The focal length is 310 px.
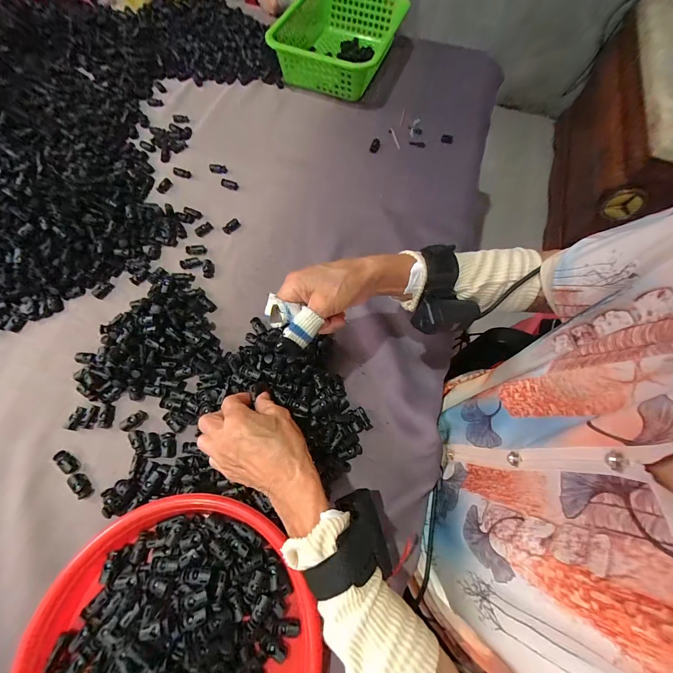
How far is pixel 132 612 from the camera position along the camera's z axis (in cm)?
28.5

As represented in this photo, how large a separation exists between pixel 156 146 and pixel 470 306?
23.73 inches

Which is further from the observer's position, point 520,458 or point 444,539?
point 444,539

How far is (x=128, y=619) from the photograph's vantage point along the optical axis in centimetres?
28.4

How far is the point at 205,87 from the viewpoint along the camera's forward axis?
631 millimetres

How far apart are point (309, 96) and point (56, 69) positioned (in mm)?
486

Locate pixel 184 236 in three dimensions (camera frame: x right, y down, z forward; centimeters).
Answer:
(-23.6, -15.5, 48.3)

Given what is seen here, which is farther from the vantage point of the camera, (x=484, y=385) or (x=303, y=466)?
(x=484, y=385)

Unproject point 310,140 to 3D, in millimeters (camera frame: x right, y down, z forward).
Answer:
(-55, -409, 647)

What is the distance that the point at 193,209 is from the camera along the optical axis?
1.643 feet

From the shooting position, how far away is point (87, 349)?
40.3cm

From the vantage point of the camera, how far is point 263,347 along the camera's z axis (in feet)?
1.281

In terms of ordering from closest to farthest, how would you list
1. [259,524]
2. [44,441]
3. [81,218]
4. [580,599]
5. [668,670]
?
[668,670] → [580,599] → [259,524] → [44,441] → [81,218]

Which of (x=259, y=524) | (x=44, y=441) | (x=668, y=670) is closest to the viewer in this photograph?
(x=668, y=670)

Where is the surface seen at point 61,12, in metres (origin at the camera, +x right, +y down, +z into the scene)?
(-0.555, -0.655, 0.627)

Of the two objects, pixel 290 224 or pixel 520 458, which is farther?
pixel 290 224

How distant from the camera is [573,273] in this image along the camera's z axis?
11.14 inches

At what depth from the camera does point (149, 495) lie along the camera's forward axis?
33.3cm

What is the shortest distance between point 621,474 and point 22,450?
0.562 m

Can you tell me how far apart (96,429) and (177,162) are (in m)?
0.447

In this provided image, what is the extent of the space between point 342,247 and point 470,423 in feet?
1.107

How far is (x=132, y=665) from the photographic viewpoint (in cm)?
26.9

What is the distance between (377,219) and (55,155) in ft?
1.746
